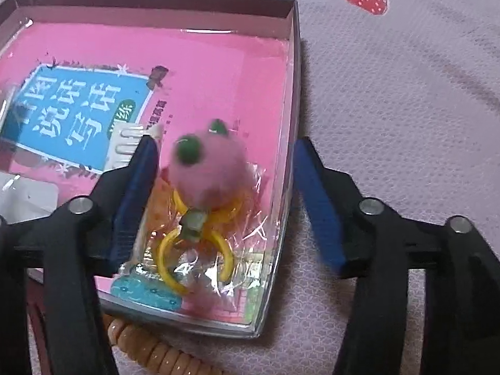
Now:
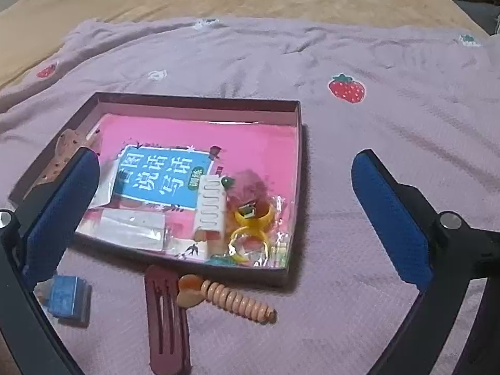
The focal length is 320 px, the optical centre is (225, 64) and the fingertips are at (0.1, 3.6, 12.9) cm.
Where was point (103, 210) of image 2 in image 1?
out of view
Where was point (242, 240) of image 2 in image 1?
[184, 246]
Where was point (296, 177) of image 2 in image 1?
[288, 128]
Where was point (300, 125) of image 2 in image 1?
[297, 38]
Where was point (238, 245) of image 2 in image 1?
[175, 255]
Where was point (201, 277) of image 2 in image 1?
[109, 315]
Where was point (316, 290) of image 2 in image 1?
[312, 348]
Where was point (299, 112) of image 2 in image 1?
[295, 17]
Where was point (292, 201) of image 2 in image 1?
[278, 174]
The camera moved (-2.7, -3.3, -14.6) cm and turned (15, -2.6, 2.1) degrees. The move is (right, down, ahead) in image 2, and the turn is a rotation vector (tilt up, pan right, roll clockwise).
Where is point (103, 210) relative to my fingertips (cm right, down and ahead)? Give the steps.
Match in image 1: out of view, so can't triangulate
Estimated depth ≈ 30.2 cm
Right of the camera ≈ -13.3 cm
Down from the camera ≈ 15.7 cm
Offset = (right, down, depth) − fingertips = (-13.3, 15.7, 30.2) − (0.1, 3.6, 12.9) = (-13.4, 12.1, 17.3) cm
Between the fingers? no
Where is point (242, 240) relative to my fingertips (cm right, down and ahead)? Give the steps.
Match in image 1: (184, 246)
Lens distortion: significant, but it mostly cancels in the depth
Corrected for the turn = (184, 246) rotated by (-15, 2.6, -2.1) degrees = (201, 380)
Parallax in y = 380 − 240 = 140 px
Pixels from centre = 380 − 64 = 316 px
Depth = (focal length × move down − pixels from centre × move ahead) / parallax = (320 × (-3.3) − 316 × (-14.6)) / 140 = (-1056 − (-4613.6)) / 140 = 3557.6 / 140 = 25.4 cm
Right of the camera ≈ 1.5 cm
Down from the camera ≈ 15.6 cm
Offset = (right, down, depth) − fingertips = (1.5, 15.6, 25.4) − (0.1, 3.6, 12.9) = (1.4, 12.0, 12.5) cm
Between the fingers? no
